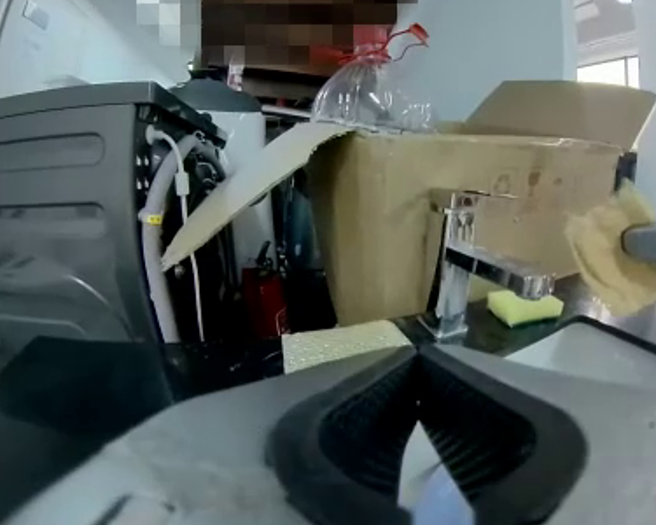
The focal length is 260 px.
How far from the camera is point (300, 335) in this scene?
0.288 metres

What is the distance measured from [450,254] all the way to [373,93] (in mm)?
297

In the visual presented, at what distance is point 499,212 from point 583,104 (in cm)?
52.3

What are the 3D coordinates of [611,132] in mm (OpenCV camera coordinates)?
(602, -265, 308)

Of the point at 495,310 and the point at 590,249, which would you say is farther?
the point at 495,310

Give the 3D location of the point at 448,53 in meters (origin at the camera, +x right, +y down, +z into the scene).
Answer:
(0.552, -1.053, 0.963)

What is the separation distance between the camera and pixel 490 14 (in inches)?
25.40

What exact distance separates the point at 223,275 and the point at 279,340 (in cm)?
51.1

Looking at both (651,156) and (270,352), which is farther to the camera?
(651,156)

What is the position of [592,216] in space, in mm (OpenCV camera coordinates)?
(195, -27, 132)

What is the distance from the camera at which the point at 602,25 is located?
5.179 ft

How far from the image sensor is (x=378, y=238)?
30.3cm

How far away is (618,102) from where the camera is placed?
0.974ft

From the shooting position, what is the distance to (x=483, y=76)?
768mm

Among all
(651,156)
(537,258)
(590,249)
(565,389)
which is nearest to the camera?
(565,389)

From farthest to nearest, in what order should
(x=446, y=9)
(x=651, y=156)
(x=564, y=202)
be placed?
(x=446, y=9) → (x=651, y=156) → (x=564, y=202)

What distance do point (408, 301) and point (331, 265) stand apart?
5.87 inches

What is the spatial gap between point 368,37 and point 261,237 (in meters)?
0.947

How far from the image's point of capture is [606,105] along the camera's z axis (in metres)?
0.324

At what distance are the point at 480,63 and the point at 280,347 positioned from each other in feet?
4.020

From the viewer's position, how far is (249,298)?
0.906 metres

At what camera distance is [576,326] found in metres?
0.275

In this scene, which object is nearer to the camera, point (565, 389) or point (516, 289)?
point (565, 389)
